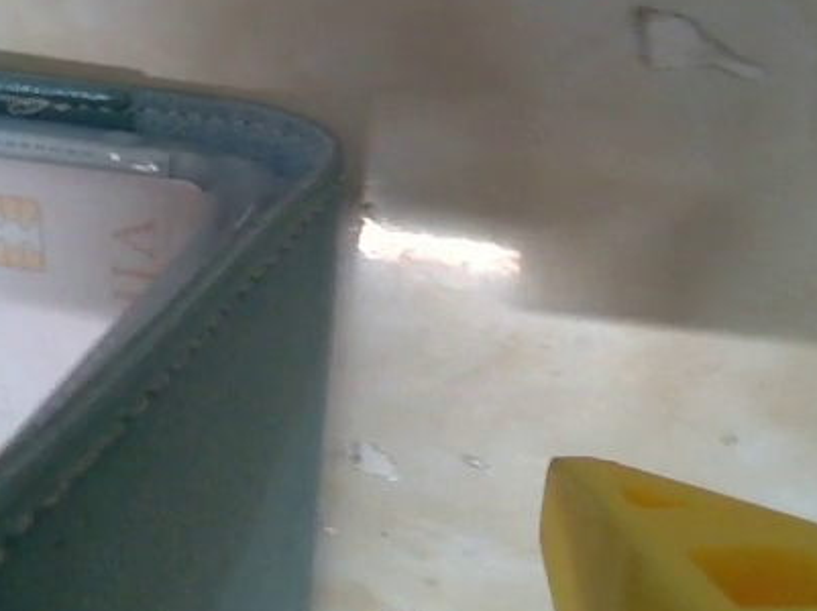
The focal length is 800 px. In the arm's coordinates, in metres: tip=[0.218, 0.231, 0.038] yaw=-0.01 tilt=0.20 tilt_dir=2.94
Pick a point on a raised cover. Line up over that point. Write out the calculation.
Raised cover: pixel (194, 390)
Going straight down, the gripper lands at: (359, 346)
Error right in the picture ≈ -0.011 m
Error up in the picture ≈ 0.022 m (as if seen from straight overhead; perspective puts the point's pixel below the landing spot)
Picture right, in the arm's axes = (cos(yaw), sin(yaw)) = (cos(-0.01), sin(-0.01)) = (1.000, -0.010)
Picture up, in the arm's axes = (-sin(yaw), cos(yaw)) = (0.010, 1.000)
Move = error right · picture right + error up · picture up = -0.011 · (1.000, -0.010) + 0.022 · (0.010, 1.000) = (-0.011, 0.022) m
New position = tip + move = (0.218, 0.231) + (-0.011, 0.022) = (0.207, 0.253) m
Distance to move = √((-0.011)² + 0.022²) = 0.025 m
Lined up before the move (within 0.02 m)? 0.025 ≥ 0.02, so no
